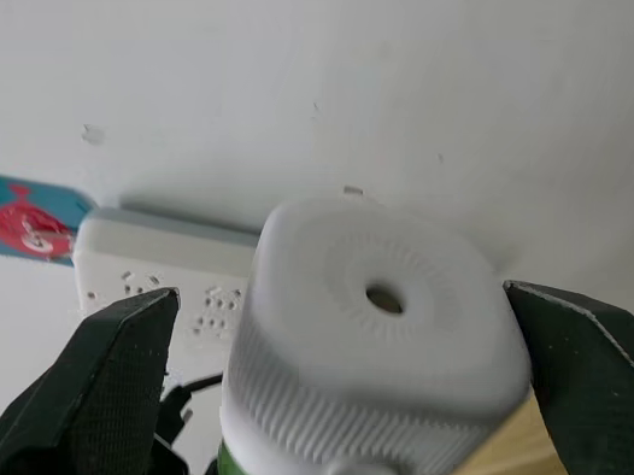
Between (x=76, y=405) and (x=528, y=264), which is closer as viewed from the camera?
(x=76, y=405)

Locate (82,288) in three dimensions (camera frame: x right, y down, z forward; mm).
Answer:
(-118, 26, 231)

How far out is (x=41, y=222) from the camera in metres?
0.234

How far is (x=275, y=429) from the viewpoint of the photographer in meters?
0.079

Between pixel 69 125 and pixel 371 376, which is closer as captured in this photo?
pixel 371 376

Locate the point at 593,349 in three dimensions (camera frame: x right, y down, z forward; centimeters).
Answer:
(4.2, 1.7, 7.2)

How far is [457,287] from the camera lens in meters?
0.093

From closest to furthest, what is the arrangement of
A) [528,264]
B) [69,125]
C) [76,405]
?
[76,405] < [69,125] < [528,264]

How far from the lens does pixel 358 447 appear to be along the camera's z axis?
0.079 metres

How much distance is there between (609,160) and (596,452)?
16.9cm

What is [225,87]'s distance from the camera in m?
0.175

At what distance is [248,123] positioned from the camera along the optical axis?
18.9 centimetres

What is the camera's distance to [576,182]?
21.4 cm

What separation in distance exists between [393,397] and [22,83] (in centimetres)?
17.9

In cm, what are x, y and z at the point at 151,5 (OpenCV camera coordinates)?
(-5.4, -7.5, 15.1)

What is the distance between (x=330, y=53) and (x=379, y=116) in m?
0.033

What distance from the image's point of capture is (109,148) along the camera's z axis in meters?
0.199

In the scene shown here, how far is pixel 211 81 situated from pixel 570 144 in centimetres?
14.6

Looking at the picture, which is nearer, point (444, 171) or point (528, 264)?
point (444, 171)

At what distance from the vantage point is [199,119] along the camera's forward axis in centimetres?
18.7

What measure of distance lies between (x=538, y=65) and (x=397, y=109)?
51mm

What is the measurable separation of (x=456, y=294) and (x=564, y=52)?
119 mm

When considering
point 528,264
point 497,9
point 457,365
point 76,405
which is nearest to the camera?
point 76,405
